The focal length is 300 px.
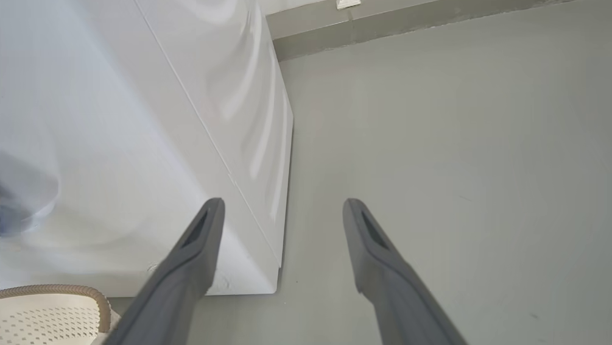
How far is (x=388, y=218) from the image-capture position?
1.512ft

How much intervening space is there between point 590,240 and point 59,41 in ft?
1.81

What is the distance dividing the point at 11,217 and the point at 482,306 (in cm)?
52.8

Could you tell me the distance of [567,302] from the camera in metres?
0.35

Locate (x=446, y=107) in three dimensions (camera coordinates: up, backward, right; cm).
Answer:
(12.3, -58.3, 26.5)

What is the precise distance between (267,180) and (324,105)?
330 mm

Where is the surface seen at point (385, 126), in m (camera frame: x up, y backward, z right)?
(0.089, -0.588, 0.153)

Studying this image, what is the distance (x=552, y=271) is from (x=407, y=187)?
0.20 metres

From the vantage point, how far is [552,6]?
0.72 meters

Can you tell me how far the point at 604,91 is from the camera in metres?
0.52

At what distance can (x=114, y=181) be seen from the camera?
23.0cm

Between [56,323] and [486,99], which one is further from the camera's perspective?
[486,99]

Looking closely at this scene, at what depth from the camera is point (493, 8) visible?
0.74 metres

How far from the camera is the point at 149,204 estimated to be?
9.96 inches

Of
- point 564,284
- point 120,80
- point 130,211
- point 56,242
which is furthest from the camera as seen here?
point 564,284

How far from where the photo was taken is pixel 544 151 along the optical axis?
47.5cm

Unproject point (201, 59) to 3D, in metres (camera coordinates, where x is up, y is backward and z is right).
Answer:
(0.100, -0.250, -0.092)

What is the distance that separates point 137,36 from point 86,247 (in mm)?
277

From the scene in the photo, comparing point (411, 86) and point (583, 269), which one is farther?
point (411, 86)

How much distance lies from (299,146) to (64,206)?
41.7 cm

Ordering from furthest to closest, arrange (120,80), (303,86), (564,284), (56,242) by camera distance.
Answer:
(303,86) → (564,284) → (56,242) → (120,80)

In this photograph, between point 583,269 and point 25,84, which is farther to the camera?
point 583,269

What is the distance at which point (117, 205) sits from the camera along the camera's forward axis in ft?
0.84
